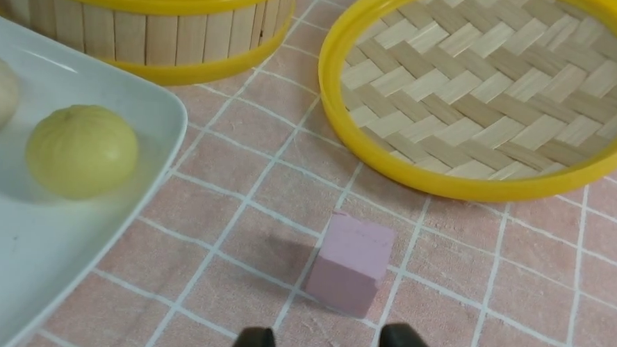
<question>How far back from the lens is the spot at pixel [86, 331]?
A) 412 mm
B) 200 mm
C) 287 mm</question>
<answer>C)</answer>
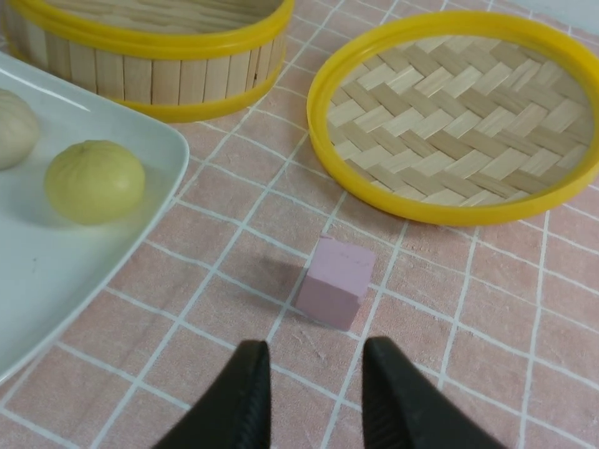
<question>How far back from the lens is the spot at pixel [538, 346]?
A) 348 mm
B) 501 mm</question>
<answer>A)</answer>
